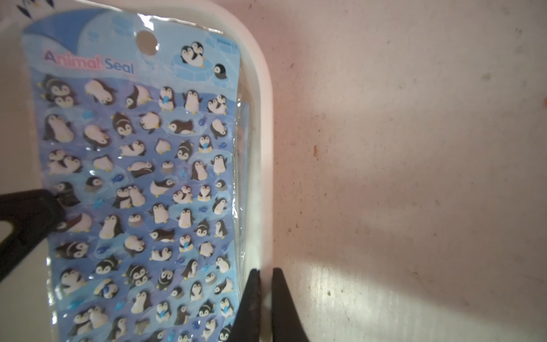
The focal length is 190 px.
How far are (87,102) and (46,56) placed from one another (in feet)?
0.078

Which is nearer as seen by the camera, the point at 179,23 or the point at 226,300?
the point at 179,23

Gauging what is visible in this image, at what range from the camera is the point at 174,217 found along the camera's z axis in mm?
126

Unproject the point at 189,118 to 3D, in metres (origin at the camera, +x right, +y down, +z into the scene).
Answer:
(-0.048, -0.031, 0.121)

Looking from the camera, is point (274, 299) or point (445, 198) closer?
point (274, 299)

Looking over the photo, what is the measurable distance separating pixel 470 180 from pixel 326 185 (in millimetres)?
74

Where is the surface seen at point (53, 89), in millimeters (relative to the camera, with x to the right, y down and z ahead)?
(-104, -37, 94)

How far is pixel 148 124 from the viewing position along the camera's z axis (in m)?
0.112

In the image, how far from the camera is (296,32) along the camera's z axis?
140mm

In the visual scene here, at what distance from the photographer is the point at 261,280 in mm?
85

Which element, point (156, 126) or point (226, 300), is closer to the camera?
point (156, 126)

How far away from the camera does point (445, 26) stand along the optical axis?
10.8 centimetres

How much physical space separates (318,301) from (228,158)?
111mm

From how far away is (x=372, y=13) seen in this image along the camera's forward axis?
122mm

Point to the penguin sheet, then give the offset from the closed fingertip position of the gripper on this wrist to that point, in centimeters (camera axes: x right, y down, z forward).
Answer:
(142, 177), offset (-7.5, -4.7, 2.0)

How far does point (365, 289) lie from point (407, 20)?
15.5cm

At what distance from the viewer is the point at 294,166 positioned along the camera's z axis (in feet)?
0.455

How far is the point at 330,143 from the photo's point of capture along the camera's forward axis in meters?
0.129
